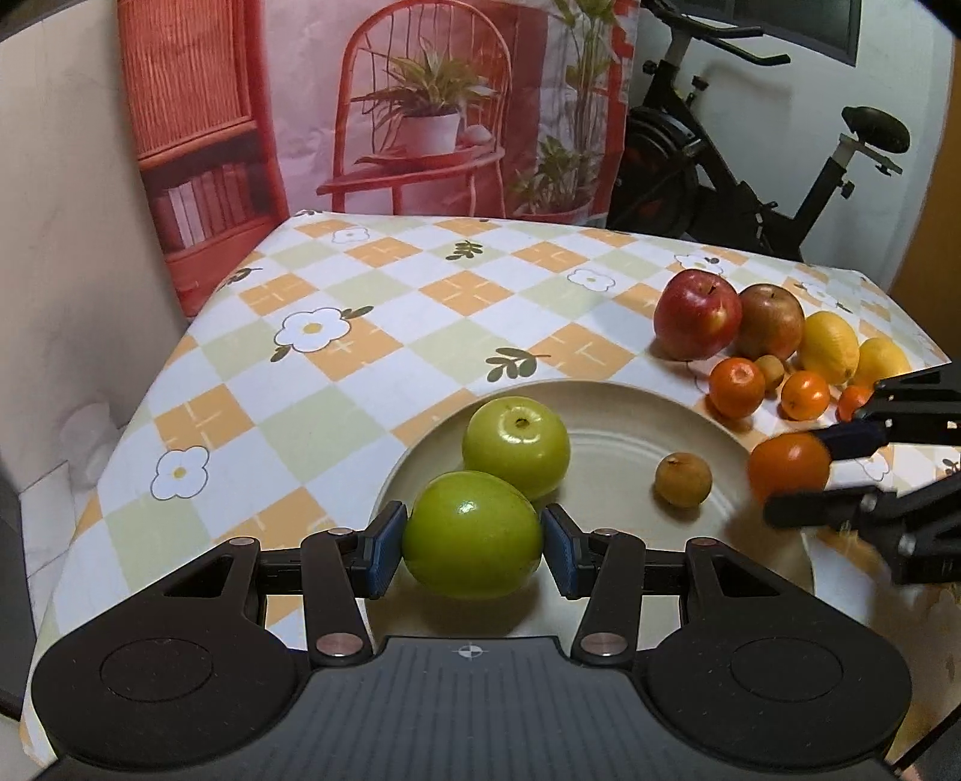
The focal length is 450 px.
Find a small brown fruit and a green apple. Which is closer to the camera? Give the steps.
Small brown fruit: at (682, 478), depth ~ 19.2 cm
Green apple: at (472, 535), depth ~ 13.1 cm
Compare the depths: 13.1 < 19.2
Closer: green apple
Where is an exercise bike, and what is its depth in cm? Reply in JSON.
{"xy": [659, 196], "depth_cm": 123.3}
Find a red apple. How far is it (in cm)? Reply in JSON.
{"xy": [698, 307], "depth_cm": 25.9}
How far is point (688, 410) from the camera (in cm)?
22.1
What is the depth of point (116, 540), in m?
0.175
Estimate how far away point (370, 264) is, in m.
0.383
